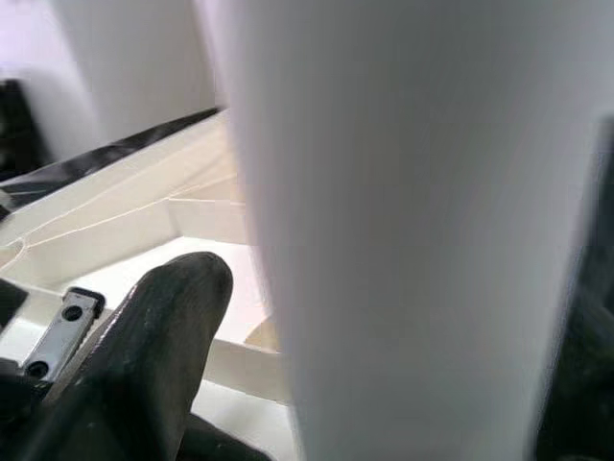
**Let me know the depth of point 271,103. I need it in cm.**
~4.2 centimetres

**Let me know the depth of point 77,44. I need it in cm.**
~77.2 centimetres

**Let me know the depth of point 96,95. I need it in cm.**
~80.2 centimetres

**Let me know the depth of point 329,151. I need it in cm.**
~4.3 centimetres

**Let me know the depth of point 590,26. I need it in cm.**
~3.5 centimetres

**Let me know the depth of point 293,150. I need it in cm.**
~4.4 centimetres

